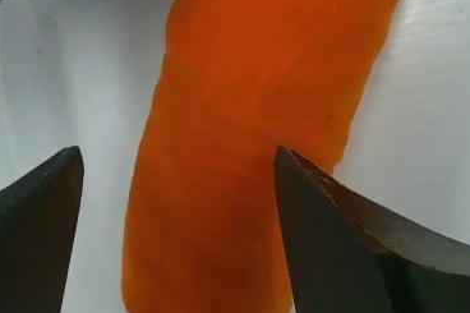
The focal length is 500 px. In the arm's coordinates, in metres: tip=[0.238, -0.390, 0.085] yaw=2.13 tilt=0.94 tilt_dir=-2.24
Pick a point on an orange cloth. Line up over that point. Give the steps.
Orange cloth: at (280, 17)
Going straight down, the gripper lands at: (191, 156)
Gap right in the image ≈ 0.029 m
Gap up in the image ≈ 0.042 m
Image right, in the arm's axes = (cos(yaw), sin(yaw)) = (cos(2.13), sin(2.13)) = (-0.531, 0.848)
Image up, in the arm's axes = (-sin(yaw), cos(yaw)) = (-0.848, -0.531)
Move = gap right × image right + gap up × image up = 0.029 × (-0.531, 0.848) + 0.042 × (-0.848, -0.531) = (-0.051, 0.002) m
Target = tip + move = (0.238, -0.390) + (-0.051, 0.002) = (0.187, -0.388) m
Length of the move = √((-0.051)² + 0.002²) = 0.051 m
Lined up already (within 0.02 m)? 0.051 ≥ 0.02, so no
